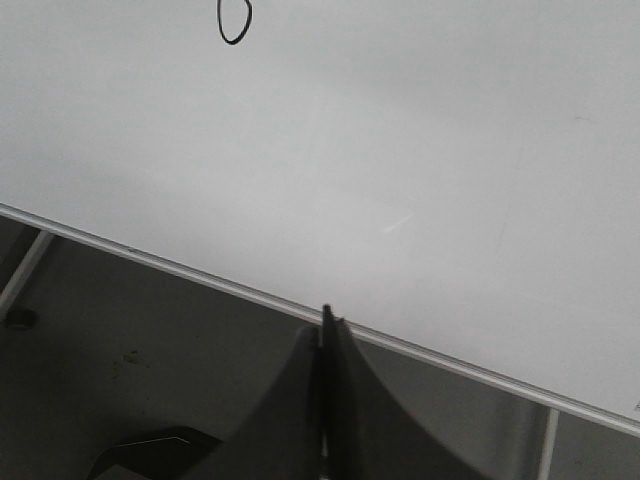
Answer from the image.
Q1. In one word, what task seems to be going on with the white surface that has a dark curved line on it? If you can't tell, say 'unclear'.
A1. Unclear

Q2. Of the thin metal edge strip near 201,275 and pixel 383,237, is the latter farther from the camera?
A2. no

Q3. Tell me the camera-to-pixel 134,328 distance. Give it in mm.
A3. 1240 mm

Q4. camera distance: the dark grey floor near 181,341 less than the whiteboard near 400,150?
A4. no

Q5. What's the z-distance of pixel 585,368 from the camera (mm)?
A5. 421 mm

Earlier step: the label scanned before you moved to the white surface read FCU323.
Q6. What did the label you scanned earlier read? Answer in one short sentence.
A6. The label read FCU323.

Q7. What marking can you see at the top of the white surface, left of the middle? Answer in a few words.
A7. a dark curved loop line

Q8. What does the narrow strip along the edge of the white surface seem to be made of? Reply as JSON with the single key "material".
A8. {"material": "metal"}

